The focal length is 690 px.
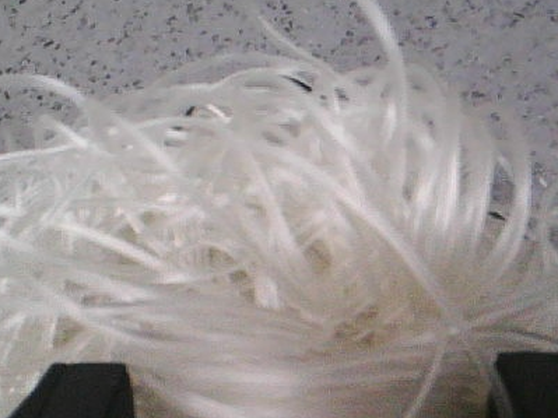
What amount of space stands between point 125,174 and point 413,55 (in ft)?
0.42

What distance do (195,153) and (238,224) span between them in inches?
0.79

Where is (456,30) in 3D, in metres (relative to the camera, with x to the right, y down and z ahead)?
(0.061, -0.061, 0.236)

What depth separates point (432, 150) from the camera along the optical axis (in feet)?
0.45

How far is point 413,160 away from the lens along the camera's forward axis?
0.14 meters

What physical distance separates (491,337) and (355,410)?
0.095ft

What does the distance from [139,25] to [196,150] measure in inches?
4.29

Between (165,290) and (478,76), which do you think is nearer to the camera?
(165,290)

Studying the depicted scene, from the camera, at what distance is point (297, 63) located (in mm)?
226

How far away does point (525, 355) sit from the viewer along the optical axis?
0.10 meters

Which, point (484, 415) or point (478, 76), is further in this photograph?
point (478, 76)

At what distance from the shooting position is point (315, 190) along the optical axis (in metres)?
0.13

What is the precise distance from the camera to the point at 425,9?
23.9 centimetres

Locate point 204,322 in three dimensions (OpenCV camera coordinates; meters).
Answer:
(-0.013, 0.020, 0.120)

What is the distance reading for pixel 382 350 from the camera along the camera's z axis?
0.12 metres

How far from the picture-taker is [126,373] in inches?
4.08

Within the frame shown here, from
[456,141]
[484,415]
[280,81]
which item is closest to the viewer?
[484,415]

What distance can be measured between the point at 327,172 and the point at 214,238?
0.03 meters

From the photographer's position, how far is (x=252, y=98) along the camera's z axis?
0.15 m

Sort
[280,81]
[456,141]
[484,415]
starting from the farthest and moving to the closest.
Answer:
1. [280,81]
2. [456,141]
3. [484,415]

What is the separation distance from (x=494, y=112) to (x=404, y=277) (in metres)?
0.12

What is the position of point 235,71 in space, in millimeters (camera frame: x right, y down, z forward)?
(-14, -45, 228)

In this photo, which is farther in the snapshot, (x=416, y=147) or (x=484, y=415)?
(x=416, y=147)
